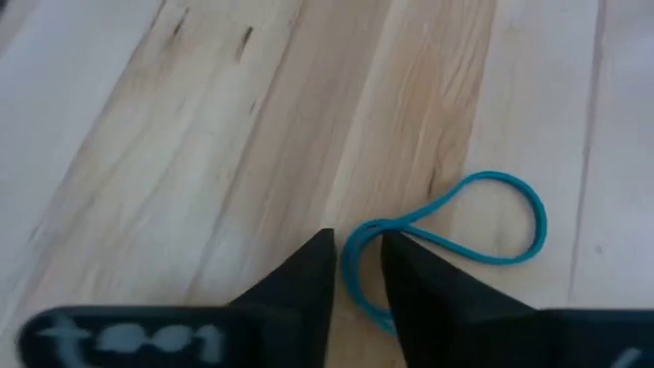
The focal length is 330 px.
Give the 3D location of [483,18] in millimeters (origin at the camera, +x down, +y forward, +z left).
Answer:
(-64, 124, -59)

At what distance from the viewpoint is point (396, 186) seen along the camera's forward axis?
0.352 feet

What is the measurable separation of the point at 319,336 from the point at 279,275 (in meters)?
0.02

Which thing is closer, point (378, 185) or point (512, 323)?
point (512, 323)

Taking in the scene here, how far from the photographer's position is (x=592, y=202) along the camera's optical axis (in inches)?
4.31

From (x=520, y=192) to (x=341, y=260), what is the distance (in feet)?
0.21

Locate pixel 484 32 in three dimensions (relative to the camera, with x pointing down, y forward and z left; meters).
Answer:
(-0.058, 0.123, -0.058)

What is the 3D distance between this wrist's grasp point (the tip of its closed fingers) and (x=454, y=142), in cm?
4.7

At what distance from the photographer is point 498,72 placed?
119 millimetres

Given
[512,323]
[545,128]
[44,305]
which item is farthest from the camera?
[545,128]

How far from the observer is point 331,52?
0.385 feet

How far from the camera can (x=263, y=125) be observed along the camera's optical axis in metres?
0.11

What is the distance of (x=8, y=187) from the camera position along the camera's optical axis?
101 mm

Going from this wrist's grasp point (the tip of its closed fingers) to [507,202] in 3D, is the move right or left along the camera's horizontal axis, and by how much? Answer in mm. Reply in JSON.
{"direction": "right", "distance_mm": 48}

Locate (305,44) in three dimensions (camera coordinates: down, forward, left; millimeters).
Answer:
(-51, 118, 9)

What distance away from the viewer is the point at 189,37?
4.56 inches

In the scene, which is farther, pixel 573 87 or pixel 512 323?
pixel 573 87

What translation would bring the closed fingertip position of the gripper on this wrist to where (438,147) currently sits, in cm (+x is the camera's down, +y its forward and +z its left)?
(-3.2, 0.2, -2.7)

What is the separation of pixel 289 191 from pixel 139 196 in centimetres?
4.6

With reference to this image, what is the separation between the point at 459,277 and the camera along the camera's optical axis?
2.83 inches

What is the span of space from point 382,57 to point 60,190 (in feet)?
0.37

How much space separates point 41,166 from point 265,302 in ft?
0.30

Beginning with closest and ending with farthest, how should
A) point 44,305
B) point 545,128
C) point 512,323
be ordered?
point 512,323 → point 44,305 → point 545,128

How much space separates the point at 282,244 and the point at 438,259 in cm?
4.6

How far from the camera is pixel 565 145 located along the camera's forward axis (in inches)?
4.49

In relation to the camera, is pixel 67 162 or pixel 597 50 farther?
pixel 597 50
